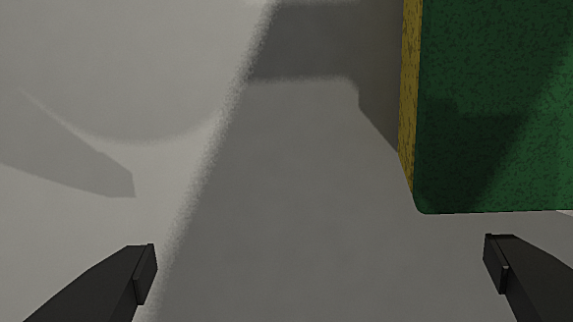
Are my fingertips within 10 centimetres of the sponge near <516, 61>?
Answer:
Yes
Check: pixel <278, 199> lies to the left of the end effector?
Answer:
Yes
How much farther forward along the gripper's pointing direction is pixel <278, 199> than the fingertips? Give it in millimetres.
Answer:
About 21 millimetres
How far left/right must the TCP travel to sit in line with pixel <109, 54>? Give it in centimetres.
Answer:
5.9 centimetres to the left
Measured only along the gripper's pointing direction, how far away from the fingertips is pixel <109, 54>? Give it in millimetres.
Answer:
About 19 millimetres
